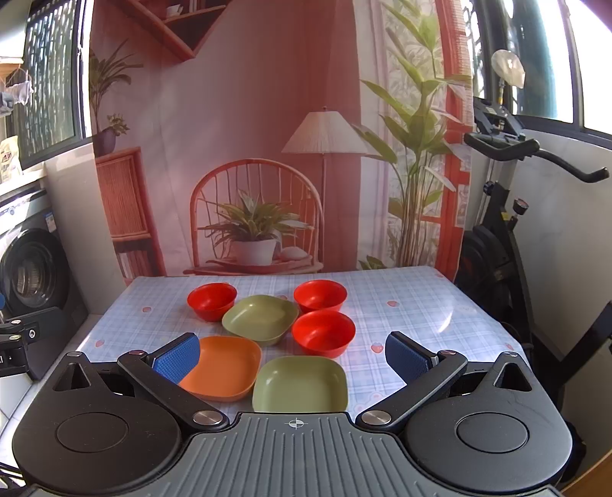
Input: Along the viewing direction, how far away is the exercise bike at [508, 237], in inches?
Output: 29.2 inches.
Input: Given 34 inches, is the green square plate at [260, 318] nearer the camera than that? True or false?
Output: True.
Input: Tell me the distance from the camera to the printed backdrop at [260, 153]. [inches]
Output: 30.0 inches.
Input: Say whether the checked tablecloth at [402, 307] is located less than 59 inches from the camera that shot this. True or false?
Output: True.
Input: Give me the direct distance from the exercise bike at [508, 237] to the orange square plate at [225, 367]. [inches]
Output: 35.8 inches.
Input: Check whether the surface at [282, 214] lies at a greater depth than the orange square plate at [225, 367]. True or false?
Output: True.
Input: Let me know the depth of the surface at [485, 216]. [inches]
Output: 34.0 inches.
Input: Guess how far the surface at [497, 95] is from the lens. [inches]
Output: 36.2 inches.
